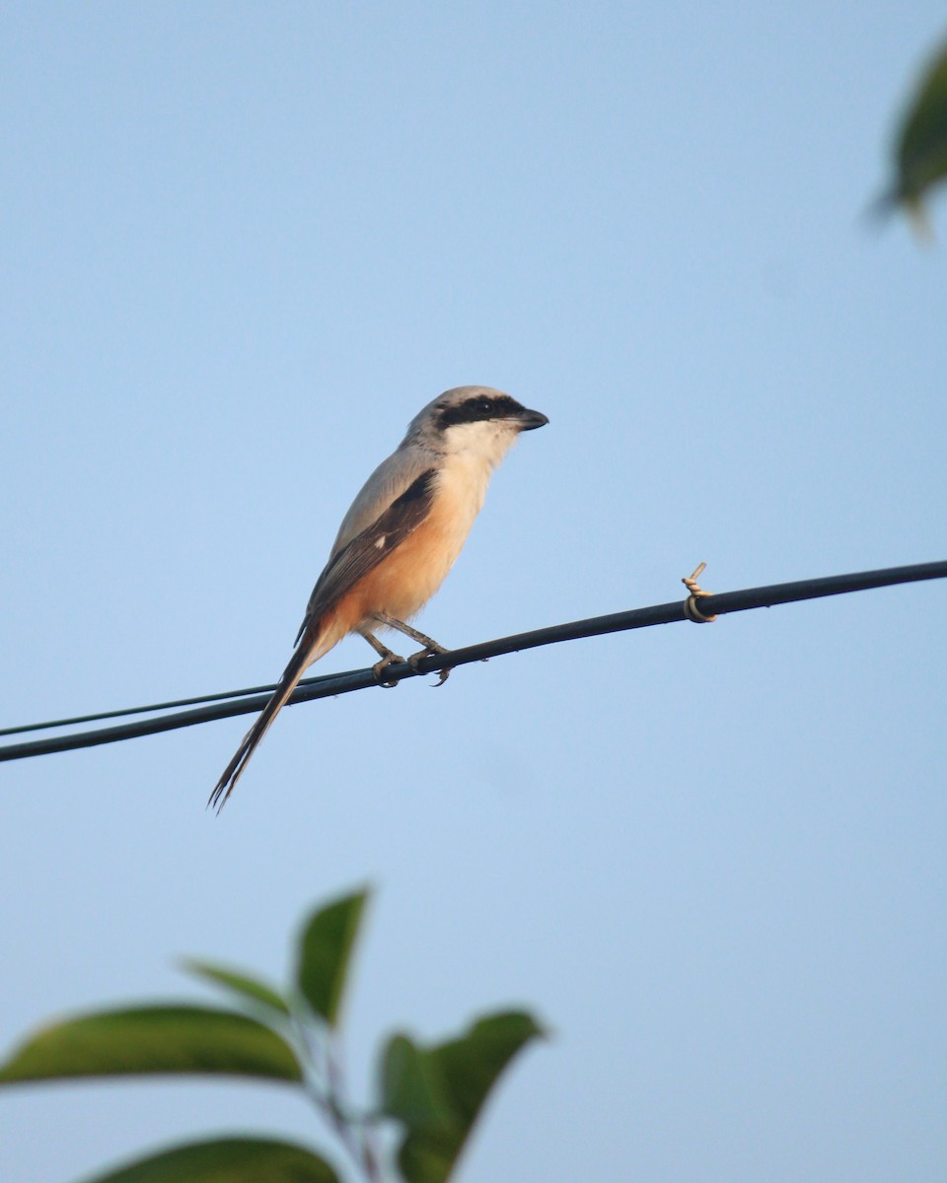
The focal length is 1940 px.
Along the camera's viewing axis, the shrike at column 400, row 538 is 86 cm out.
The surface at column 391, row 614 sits 86 cm from the camera.
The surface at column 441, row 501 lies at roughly 87 cm from the camera.
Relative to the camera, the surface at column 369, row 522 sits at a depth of 87 cm.
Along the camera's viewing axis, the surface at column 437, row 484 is 88 cm out.
